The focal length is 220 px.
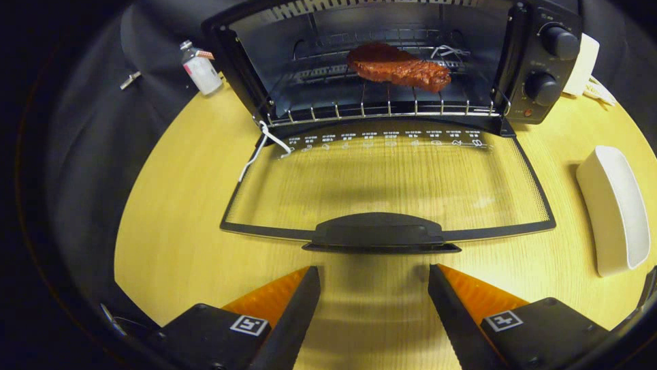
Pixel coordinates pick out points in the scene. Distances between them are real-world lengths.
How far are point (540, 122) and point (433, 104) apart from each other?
13.0cm

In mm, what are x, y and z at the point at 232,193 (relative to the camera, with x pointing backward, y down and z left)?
(-250, 12, 116)

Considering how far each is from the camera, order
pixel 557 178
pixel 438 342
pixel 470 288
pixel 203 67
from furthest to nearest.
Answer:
pixel 203 67 → pixel 557 178 → pixel 438 342 → pixel 470 288

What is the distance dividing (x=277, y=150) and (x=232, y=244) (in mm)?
135

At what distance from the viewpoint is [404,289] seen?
0.151 meters

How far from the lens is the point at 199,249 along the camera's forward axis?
9.10 inches

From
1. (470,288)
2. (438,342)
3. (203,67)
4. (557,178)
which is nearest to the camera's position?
(470,288)

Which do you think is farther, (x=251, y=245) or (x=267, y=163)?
(x=267, y=163)

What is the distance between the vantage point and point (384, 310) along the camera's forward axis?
0.483 feet

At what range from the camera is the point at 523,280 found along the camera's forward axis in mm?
114

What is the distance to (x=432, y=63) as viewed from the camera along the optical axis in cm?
15.1

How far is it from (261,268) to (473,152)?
0.823 feet

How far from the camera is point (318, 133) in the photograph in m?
0.258

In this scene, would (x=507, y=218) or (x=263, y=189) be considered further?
(x=263, y=189)

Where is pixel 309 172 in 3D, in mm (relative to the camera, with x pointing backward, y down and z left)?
(-234, -15, 20)

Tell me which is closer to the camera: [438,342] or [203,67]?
[438,342]

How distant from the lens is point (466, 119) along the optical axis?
0.616 feet

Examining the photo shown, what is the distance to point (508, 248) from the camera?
0.135 meters

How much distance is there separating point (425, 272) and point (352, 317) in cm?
7.5

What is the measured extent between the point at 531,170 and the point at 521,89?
0.335 feet

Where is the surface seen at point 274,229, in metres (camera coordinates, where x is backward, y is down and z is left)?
(-0.207, 0.049, 0.053)

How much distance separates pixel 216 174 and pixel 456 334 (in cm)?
31.1

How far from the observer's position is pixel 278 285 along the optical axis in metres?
0.122
